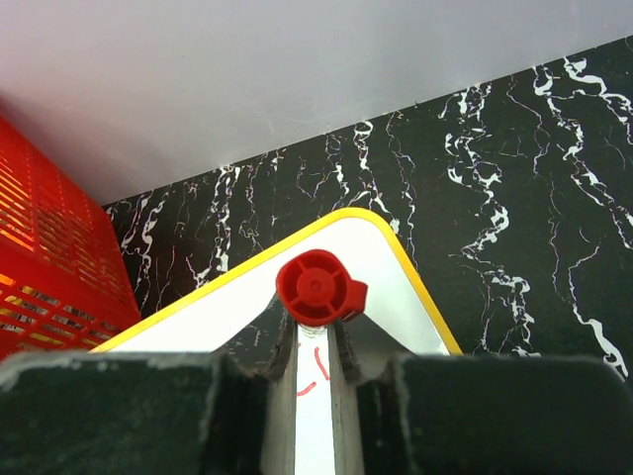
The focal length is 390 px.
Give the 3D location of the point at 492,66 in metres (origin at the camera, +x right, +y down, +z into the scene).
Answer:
(0.210, -0.214, 0.470)

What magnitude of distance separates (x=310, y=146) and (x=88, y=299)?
0.333m

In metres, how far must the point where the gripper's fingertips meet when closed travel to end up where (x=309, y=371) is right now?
0.088

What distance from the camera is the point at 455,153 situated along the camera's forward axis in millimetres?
446

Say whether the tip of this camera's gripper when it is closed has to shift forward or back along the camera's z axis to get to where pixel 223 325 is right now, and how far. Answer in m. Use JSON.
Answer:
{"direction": "forward", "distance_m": 0.079}

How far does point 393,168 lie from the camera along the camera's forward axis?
1.545 feet

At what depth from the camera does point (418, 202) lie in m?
0.430

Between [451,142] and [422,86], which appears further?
[422,86]

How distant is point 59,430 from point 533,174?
1.458ft

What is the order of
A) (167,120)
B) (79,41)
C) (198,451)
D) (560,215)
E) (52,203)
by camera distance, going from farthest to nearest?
(167,120) > (52,203) > (79,41) > (560,215) > (198,451)

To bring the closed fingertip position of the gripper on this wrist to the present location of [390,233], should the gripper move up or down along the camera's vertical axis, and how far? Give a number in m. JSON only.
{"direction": "up", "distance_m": 0.024}

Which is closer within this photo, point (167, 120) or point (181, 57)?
point (181, 57)

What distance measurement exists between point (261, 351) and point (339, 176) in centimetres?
43.1

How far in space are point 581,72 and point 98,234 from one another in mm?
642

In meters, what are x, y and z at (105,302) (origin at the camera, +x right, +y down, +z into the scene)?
(-0.241, 0.068, 0.430)

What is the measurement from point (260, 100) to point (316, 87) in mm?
76

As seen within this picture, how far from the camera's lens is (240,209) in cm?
53.6

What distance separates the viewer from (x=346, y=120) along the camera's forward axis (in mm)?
533

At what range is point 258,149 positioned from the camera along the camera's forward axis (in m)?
0.576

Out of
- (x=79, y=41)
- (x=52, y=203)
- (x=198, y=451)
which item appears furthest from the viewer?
(x=52, y=203)

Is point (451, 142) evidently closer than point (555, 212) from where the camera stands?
No

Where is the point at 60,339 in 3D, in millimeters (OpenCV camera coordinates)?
(-283, 107, 417)

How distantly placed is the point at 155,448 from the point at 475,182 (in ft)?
1.424

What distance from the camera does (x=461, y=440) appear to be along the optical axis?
0.030 meters

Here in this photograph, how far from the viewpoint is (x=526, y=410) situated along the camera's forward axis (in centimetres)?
3.1

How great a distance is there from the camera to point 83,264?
437 millimetres

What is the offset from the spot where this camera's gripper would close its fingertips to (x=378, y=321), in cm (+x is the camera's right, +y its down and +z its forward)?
(3.4, 2.4, 6.4)
